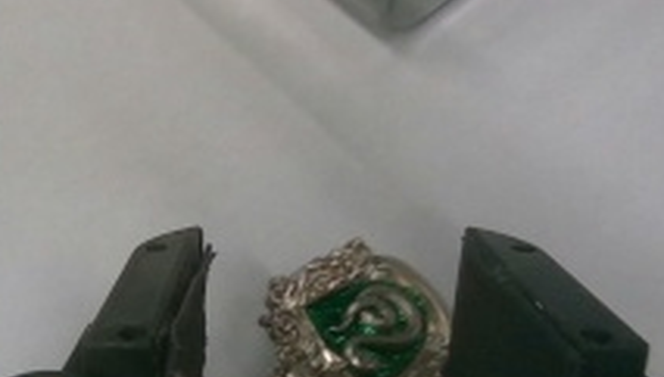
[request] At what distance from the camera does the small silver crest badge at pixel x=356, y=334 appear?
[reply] roughly 3.8 in
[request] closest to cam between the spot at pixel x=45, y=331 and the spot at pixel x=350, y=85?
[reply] the spot at pixel x=45, y=331
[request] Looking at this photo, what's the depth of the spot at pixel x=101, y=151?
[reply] roughly 5.8 in
